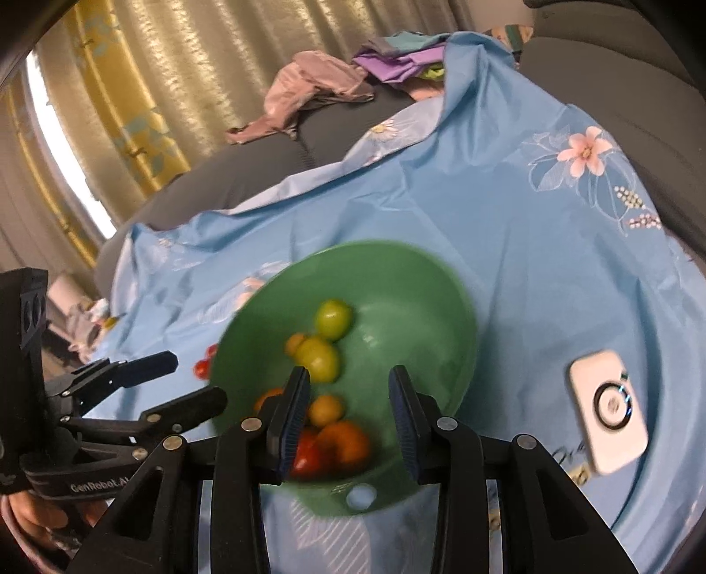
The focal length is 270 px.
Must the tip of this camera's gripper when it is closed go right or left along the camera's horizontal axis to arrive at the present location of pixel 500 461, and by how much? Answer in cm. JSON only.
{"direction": "right", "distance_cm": 4.4}

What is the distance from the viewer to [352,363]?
0.245 m

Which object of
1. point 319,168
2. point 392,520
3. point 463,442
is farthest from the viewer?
point 319,168

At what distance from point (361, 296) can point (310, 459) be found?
0.162m

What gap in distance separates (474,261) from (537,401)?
172mm

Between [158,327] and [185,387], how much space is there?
156 mm

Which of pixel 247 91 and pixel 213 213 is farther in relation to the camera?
pixel 247 91

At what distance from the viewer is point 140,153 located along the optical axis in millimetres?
690

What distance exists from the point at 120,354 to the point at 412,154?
69.9 cm

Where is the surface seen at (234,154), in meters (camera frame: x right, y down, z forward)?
(-0.280, -0.355, 0.539)

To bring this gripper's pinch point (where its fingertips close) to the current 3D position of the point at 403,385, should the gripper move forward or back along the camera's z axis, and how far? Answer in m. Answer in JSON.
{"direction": "back", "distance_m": 0.026}

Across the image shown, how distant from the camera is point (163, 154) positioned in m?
0.768

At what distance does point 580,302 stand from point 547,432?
14.2 cm

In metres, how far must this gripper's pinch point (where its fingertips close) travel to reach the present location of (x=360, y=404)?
0.099

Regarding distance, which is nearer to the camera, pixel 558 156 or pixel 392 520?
pixel 392 520

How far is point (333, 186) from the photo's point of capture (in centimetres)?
54.1

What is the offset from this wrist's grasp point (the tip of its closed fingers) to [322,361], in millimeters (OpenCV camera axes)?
(-27, 15, 106)

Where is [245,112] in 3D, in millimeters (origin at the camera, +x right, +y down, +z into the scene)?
(-396, -711, 779)

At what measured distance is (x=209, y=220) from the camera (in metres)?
0.534

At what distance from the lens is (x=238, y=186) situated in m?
0.546

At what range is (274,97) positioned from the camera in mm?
484

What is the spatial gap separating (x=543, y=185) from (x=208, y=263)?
68.2 cm

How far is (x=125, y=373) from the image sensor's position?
14.5 centimetres

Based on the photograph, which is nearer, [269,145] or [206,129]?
[269,145]

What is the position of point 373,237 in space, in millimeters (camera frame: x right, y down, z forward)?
(31, -93, 378)

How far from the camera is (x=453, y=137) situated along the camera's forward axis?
1.460 feet

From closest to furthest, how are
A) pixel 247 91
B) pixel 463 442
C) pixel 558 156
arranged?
pixel 463 442 → pixel 558 156 → pixel 247 91
